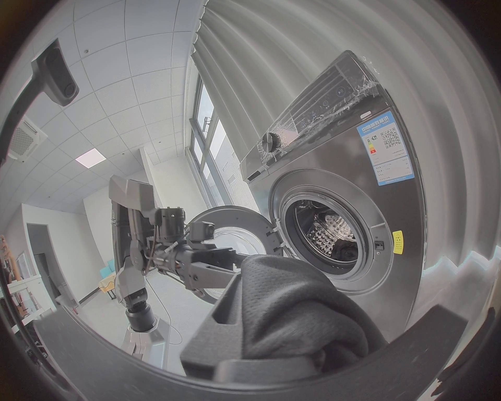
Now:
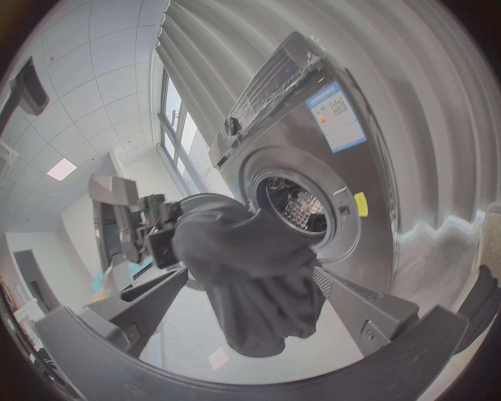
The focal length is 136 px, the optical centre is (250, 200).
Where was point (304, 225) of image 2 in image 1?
[328, 249]
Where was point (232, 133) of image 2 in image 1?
[270, 150]
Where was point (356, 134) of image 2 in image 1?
[405, 169]
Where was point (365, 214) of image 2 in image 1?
[400, 253]
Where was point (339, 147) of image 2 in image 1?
[386, 181]
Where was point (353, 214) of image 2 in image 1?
[388, 250]
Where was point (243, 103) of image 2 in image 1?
[286, 120]
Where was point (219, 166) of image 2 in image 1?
[249, 180]
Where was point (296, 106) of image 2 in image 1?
[346, 131]
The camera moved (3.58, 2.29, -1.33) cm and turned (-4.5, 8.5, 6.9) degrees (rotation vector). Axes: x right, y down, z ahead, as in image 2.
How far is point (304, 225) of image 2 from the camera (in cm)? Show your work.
Match in image 1: (328, 249)
Lens distortion: too large to triangulate
Depth by eye ≈ 57.9 cm
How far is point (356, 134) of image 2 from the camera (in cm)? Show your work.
Match in image 1: (405, 169)
Lens distortion: too large to triangulate
Depth by eye ≈ 17.5 cm
